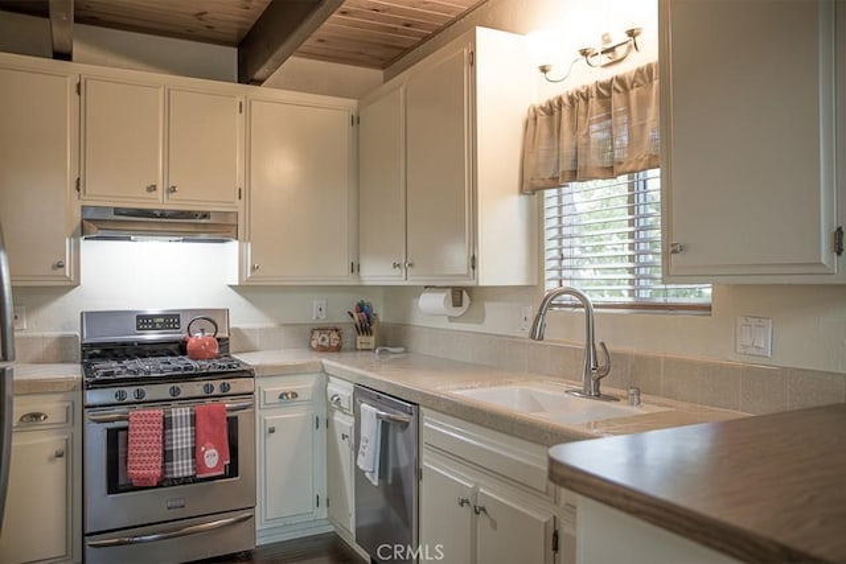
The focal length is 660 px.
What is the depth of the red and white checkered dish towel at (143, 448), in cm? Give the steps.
Opposite edges: (146, 408), (144, 487)
True size ~ 32.6 cm
Size in pixels = sqrt((146 - 144)**2 + (487 - 408)**2) = 79 px
Distance = focal length * true size / size in pixels = 660 * 32.6 / 79 = 272.4 cm
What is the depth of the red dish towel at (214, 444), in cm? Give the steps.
Opposite edges: (211, 403), (212, 477)
True size ~ 32.2 cm
Size in pixels = sqrt((212 - 211)**2 + (477 - 403)**2) = 74 px
Distance = focal length * true size / size in pixels = 660 * 32.2 / 74 = 287.2 cm
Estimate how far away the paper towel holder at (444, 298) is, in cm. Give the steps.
Opposite edges: (418, 301), (470, 301)
True size ~ 24.3 cm
Size in pixels = 470 - 418 = 52 px
Distance = focal length * true size / size in pixels = 660 * 24.3 / 52 = 308.4 cm
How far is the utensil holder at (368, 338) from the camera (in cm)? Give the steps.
Opposite edges: (374, 322), (374, 349)
True size ~ 15.1 cm
Size in pixels = 349 - 322 = 27 px
Distance = focal length * true size / size in pixels = 660 * 15.1 / 27 = 369.1 cm
